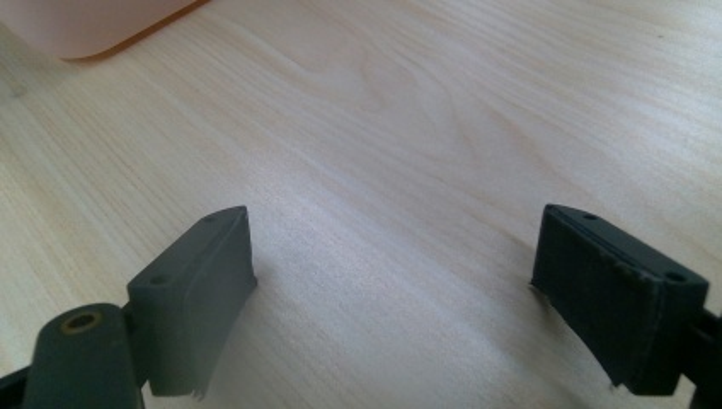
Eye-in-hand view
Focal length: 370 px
What is the Euclidean distance between point 150,53 and point 629,123 in m? Just the number. 0.167
What's the distance between point 712,227 and point 719,201 in m? Just the number. 0.009
depth check: point 150,53 beyond point 712,227? (yes/no) Yes.
Is point 397,384 farther from the camera than point 200,86, or is it the other way around? point 200,86
Point 629,123 — depth in m? Just the number. 0.115
How far does point 719,201 lie from the point of view of this shot in m? Just the number. 0.102
how far away is point 261,193 from the camera in this shot
Use m. Just the number. 0.107
